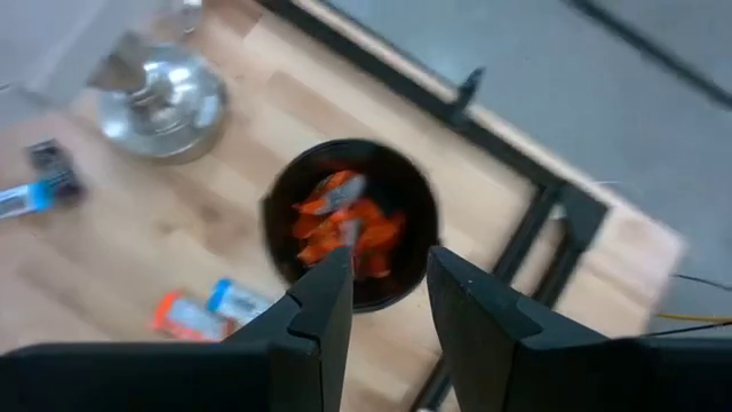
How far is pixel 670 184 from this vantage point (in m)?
1.365

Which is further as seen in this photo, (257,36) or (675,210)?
(675,210)

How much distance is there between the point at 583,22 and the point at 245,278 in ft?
5.320

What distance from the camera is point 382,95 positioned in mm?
445

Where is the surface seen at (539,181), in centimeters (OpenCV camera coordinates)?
(20.3, -2.6, 43.0)

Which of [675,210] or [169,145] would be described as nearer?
[169,145]

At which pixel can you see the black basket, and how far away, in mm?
[349,223], 357 mm

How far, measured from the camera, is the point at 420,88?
433 millimetres

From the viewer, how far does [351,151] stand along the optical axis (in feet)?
1.095

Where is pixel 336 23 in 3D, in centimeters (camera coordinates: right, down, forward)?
(-3.2, -21.4, 44.2)

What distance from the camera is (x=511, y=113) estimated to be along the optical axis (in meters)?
1.349

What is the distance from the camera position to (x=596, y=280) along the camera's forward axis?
43.4 centimetres

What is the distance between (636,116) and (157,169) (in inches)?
63.94

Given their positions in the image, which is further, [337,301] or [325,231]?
[325,231]

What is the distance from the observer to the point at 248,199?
0.419 meters

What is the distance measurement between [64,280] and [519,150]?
52.3 centimetres

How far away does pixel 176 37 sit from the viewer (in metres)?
0.429

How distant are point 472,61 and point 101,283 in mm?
1330
